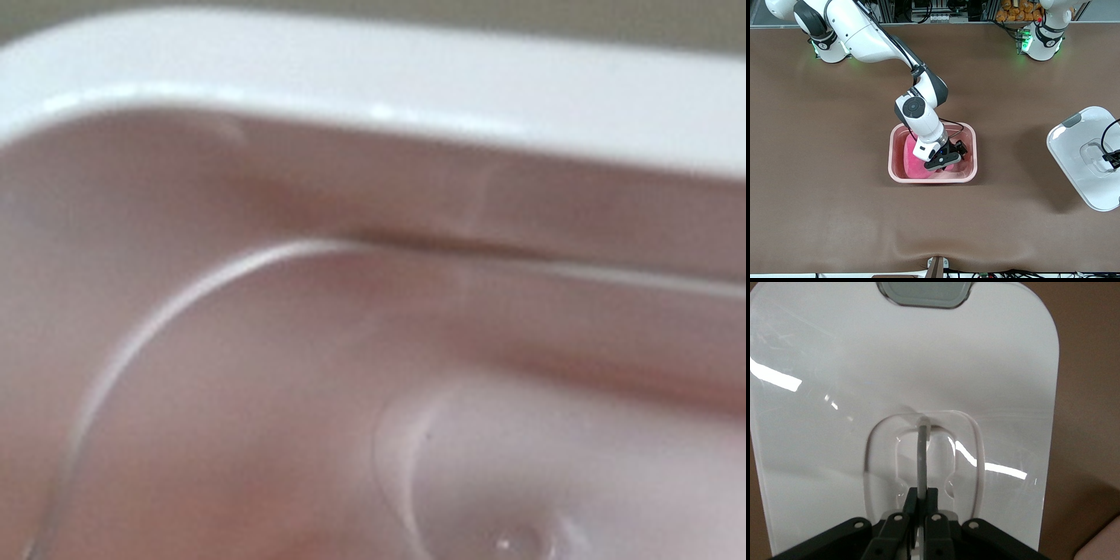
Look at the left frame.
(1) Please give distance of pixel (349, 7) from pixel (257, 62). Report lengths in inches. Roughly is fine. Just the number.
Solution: 7
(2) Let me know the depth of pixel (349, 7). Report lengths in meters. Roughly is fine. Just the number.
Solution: 0.29
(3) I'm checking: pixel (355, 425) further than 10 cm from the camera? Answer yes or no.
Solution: yes
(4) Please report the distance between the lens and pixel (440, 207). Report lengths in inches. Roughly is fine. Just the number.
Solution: 5
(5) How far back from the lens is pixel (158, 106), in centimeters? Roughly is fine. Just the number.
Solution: 12
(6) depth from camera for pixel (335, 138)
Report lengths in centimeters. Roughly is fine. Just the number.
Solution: 12
